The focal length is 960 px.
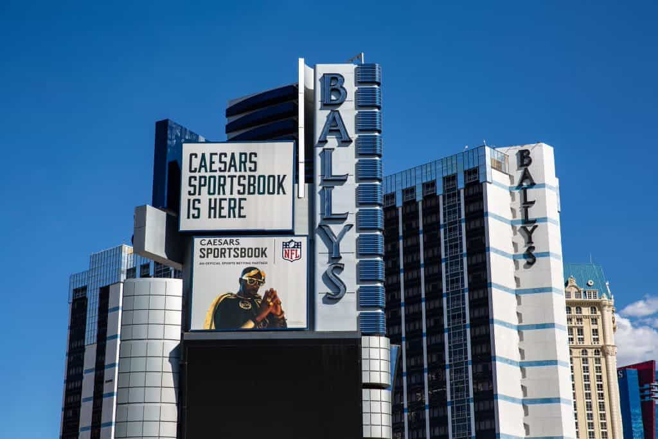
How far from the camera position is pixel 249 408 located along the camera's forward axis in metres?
67.7

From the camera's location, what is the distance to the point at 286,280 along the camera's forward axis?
71.6 m

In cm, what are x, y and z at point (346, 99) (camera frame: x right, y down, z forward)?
(142, -967, 7750)

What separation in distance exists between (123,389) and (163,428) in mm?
4173

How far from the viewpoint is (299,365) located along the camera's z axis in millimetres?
68625

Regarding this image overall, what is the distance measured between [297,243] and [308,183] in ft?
18.1

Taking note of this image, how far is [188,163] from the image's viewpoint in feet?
244

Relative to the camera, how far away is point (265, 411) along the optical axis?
6756 cm

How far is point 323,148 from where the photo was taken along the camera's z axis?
251 ft

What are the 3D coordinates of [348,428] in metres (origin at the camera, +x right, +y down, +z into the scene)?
(1.37, 14.55, 67.06)

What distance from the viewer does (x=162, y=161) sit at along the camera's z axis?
7519 cm

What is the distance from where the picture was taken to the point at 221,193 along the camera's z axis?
73625 mm

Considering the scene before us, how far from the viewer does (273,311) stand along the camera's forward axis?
7088cm

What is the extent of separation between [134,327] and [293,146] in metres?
18.4

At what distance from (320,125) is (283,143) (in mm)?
3979

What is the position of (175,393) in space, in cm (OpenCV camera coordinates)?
(-1102, 1242, 6894)

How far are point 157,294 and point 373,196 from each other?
709 inches

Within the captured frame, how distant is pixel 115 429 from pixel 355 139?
28.5 metres
